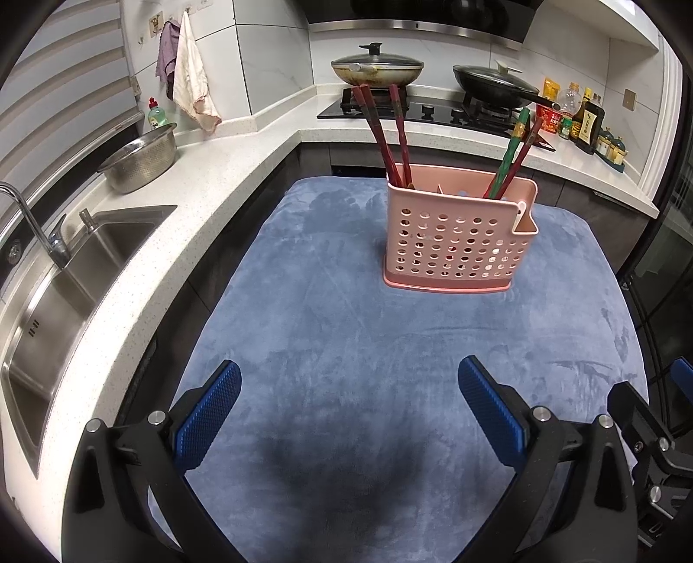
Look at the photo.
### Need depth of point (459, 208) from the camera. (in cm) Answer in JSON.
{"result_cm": 23.8}

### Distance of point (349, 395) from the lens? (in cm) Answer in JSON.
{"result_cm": 26.3}

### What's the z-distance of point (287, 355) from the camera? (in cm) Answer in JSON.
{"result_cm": 29.7}

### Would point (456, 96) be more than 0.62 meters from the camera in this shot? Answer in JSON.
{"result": true}

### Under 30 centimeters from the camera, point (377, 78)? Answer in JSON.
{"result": false}

